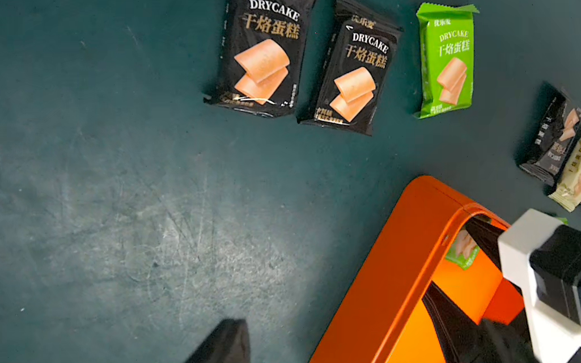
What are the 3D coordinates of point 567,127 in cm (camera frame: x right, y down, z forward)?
(26.3, -4.6, 31.7)

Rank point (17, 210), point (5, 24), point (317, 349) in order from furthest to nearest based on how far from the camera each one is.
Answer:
point (317, 349) → point (17, 210) → point (5, 24)

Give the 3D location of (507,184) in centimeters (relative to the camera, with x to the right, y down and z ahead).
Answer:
(20.6, 0.4, 33.3)

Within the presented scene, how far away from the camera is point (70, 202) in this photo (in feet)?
0.70

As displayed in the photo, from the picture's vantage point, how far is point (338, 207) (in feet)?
0.89

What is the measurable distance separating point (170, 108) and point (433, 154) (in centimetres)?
19.0

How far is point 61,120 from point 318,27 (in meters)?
0.13

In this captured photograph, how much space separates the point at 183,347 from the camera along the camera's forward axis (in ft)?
0.87

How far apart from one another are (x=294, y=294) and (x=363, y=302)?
5.1 centimetres

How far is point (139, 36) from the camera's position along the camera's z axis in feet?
0.63

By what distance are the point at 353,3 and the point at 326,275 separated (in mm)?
179

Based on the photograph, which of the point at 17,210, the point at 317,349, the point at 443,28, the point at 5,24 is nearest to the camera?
the point at 5,24

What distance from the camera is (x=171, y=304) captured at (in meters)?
0.25

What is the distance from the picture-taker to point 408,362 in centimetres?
35.9

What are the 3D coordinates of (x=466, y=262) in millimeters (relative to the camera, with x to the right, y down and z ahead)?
(156, 67, 323)

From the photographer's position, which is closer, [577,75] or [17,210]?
[17,210]

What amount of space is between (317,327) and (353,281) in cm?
4.1

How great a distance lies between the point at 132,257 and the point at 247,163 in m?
0.07

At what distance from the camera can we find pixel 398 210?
284mm

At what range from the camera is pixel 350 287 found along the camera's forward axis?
30.2 cm

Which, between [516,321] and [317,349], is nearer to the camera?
[516,321]

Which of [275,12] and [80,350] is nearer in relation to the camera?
[275,12]

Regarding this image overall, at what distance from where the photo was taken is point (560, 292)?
0.544 feet
